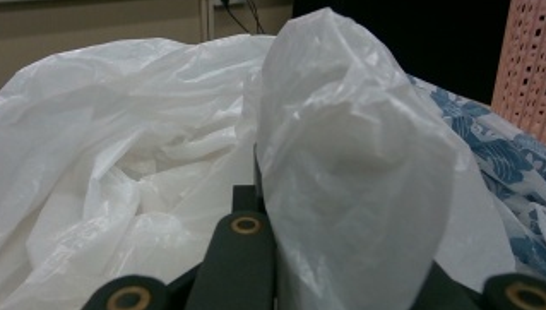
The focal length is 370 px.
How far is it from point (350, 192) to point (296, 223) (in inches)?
0.52

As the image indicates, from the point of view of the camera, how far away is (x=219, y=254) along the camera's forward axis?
0.072 metres

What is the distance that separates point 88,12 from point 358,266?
1569 millimetres

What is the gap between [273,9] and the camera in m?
1.775

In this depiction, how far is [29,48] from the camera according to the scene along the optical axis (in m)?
1.296

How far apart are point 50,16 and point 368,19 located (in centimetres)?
121.0

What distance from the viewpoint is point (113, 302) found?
60mm

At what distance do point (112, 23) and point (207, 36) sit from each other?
16.45 inches

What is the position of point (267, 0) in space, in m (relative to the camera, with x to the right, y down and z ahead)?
(-0.025, -0.734, 1.737)

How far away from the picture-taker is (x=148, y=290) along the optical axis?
2.49 inches

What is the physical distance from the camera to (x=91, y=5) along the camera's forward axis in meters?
1.342

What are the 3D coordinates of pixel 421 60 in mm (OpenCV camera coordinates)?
(548, -349, 1379)

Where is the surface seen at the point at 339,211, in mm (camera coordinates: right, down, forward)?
(12, 10, 66)

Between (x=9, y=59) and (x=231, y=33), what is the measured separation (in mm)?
907

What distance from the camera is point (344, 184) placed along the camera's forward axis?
0.066 m

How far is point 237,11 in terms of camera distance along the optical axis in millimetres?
1671

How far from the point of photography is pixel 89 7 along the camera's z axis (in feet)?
4.401

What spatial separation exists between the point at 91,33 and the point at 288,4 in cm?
92.6
